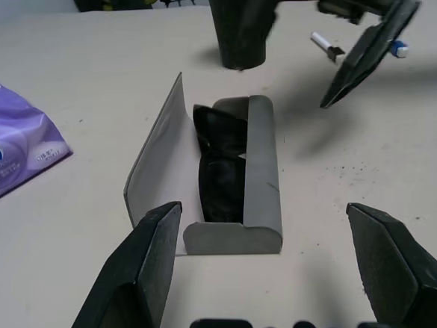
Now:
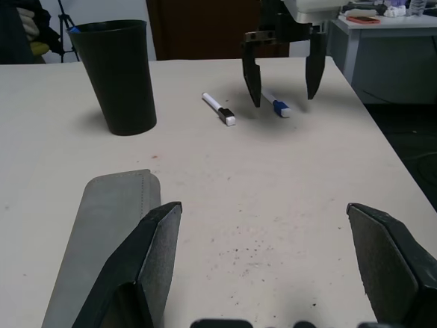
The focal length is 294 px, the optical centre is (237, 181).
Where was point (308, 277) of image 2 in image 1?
[411, 199]
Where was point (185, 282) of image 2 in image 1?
[292, 188]
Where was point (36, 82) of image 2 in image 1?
[156, 24]
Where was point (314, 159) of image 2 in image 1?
[430, 99]
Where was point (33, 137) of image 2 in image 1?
[159, 69]
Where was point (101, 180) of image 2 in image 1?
[222, 100]
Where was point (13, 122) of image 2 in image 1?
[142, 57]
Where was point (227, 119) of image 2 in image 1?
[337, 56]
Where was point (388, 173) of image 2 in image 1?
out of view
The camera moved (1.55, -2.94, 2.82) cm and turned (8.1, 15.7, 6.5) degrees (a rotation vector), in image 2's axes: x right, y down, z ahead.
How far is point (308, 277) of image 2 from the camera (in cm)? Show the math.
Same point in image 1: (411, 199)
Lens distortion: small
Corrected for the turn = (411, 199) rotated by (-8.1, -15.7, -6.5) degrees = (320, 223)
Parallax in y = 223 - 277 = -54 px
Pixels from centre = 223 - 181 = 42 px
Depth = (focal length · move down - pixels from centre · move ahead) / parallax = (294 · (-2.94) - 42 · 2.82) / (-54) = (-864.36 - 118.44) / (-54) = -982.8 / (-54) = 18.2 cm
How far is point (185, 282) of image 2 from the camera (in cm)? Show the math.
Same point in image 1: (292, 188)
Lens distortion: small
Corrected for the turn = (292, 188) rotated by (-8.1, -15.7, -6.5) degrees = (214, 228)
Parallax in y = 228 - 282 = -54 px
Pixels from centre = 228 - 181 = 47 px
Depth = (focal length · move down - pixels from centre · move ahead) / parallax = (294 · (-2.94) - 47 · 2.82) / (-54) = (-864.36 - 132.54) / (-54) = -996.9 / (-54) = 18.5 cm
